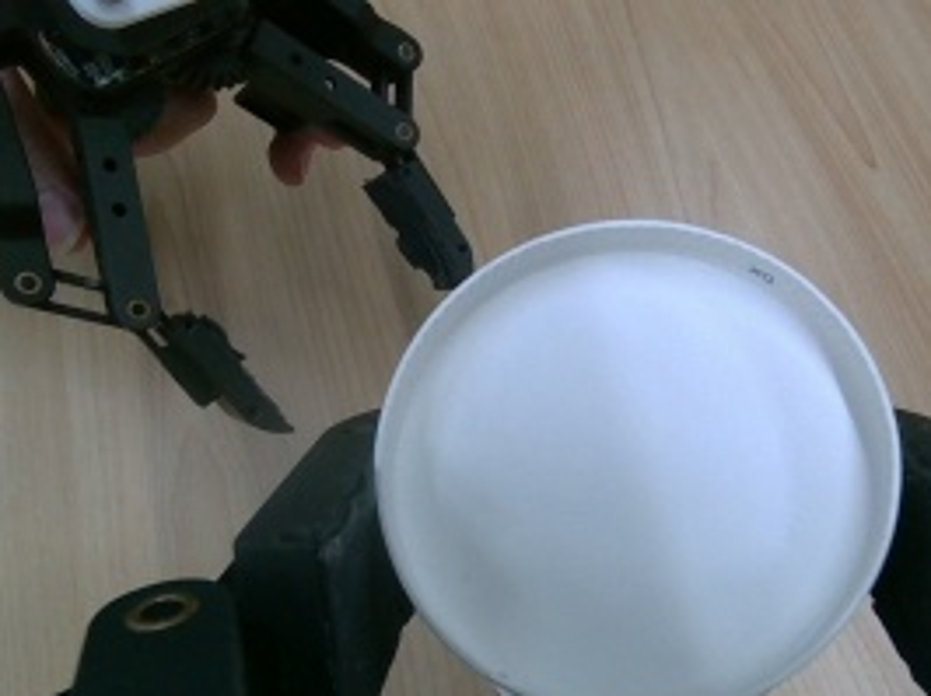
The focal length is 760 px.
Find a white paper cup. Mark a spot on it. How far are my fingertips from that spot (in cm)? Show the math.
Where the fingertips would meet: pixel (631, 477), depth ≈ 11.2 cm
White paper cup: pixel (638, 452), depth ≈ 7.8 cm
Ahead = object depth - fingertip depth = 7.8 - 11.2 = -3.4 cm
Right of the fingertips ≈ -0.2 cm
Down from the fingertips ≈ -0.5 cm
Straight-line distance = √(ahead² + right² + down²) = √((-3.4)² + (-0.2)² + (-0.5)²) = 3.4 cm
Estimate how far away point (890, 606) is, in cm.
8.7
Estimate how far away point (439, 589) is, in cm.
7.4
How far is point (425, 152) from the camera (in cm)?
31.6
